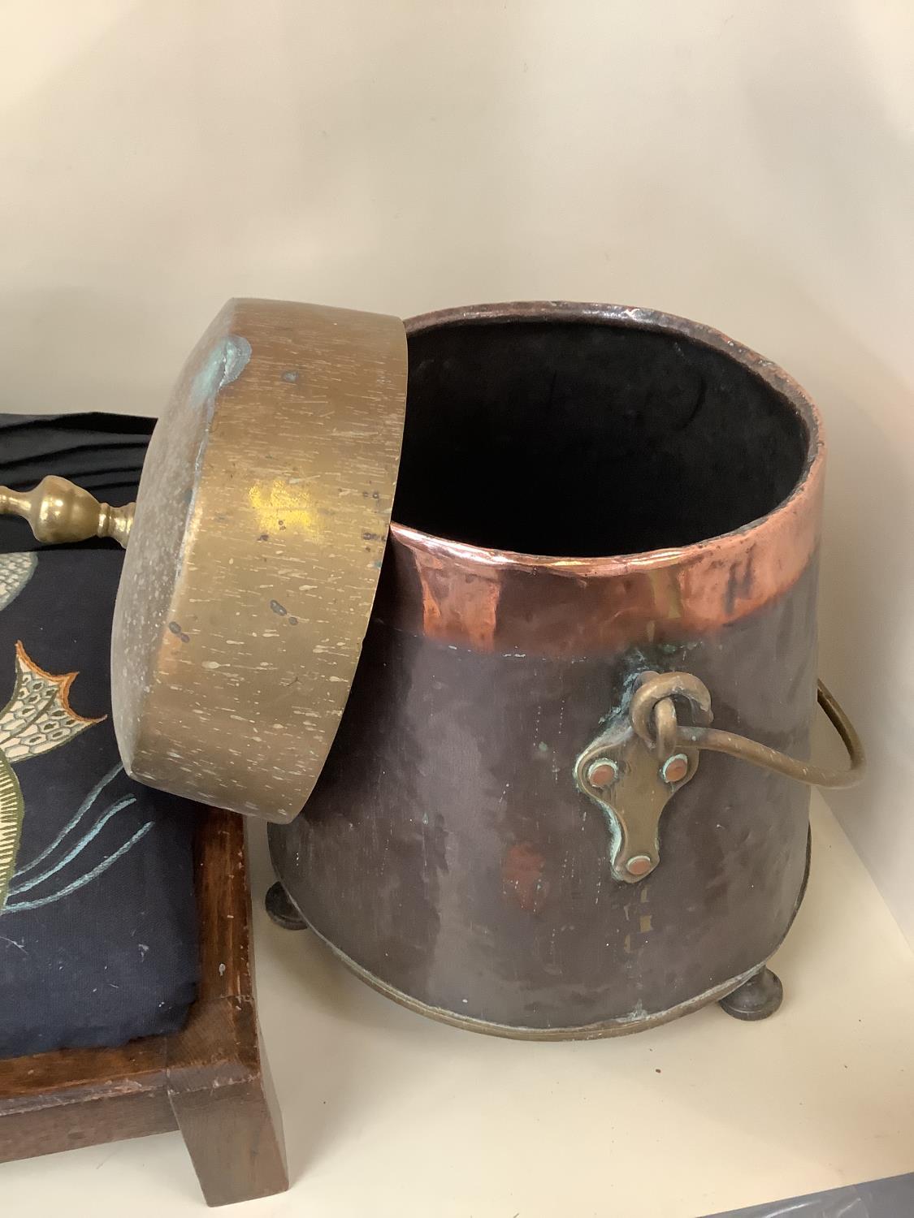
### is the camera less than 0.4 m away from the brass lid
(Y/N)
N

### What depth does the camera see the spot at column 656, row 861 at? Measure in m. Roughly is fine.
about 0.84 m

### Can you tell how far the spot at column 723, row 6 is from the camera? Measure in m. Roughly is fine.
about 1.07 m

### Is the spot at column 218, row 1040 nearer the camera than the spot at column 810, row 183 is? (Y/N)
Y

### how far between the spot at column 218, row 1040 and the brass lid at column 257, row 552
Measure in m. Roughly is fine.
about 0.27 m

